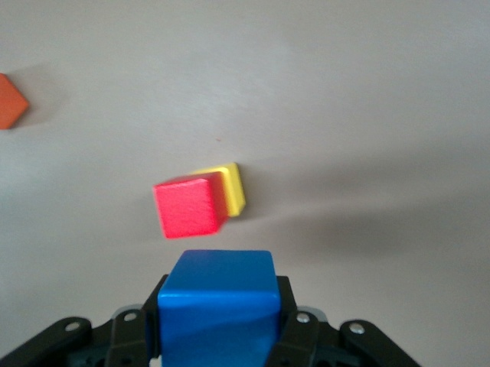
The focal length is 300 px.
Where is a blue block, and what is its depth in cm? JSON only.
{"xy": [220, 298], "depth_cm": 12.0}
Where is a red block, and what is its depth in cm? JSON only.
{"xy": [191, 202], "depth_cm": 24.3}
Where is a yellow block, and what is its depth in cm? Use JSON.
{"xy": [230, 175], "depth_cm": 30.4}
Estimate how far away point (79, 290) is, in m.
0.40
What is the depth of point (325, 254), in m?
0.34
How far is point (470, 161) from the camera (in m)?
0.30
